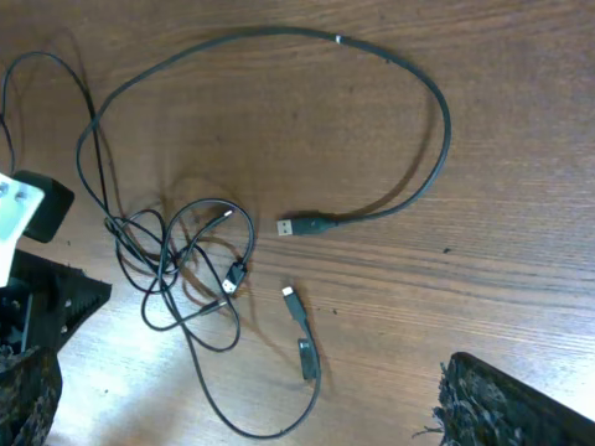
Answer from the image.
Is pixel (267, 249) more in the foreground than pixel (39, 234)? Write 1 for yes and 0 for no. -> 0
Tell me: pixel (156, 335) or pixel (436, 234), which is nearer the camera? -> It's pixel (436, 234).
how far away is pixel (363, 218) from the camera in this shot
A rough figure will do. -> I'd estimate 31 cm.
